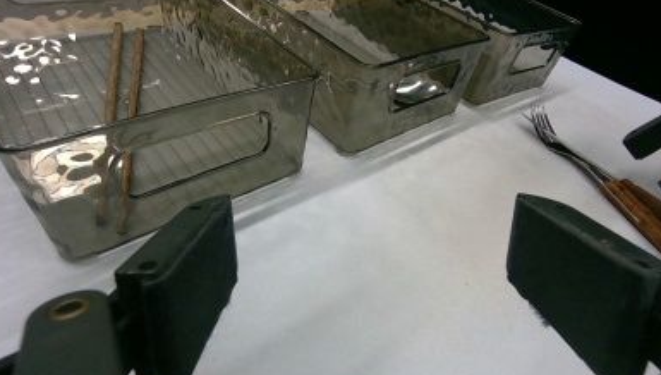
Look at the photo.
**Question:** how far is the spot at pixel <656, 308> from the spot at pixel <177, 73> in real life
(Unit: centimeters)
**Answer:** 35.5 cm

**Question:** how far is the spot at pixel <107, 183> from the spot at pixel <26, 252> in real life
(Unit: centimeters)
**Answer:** 6.6 cm

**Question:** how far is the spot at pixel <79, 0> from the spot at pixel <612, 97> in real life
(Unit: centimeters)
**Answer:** 59.9 cm

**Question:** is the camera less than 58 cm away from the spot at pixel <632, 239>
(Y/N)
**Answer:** Y

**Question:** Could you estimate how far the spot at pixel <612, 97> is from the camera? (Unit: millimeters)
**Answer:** 461 mm

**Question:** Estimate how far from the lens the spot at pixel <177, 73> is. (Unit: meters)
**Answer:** 0.335 m

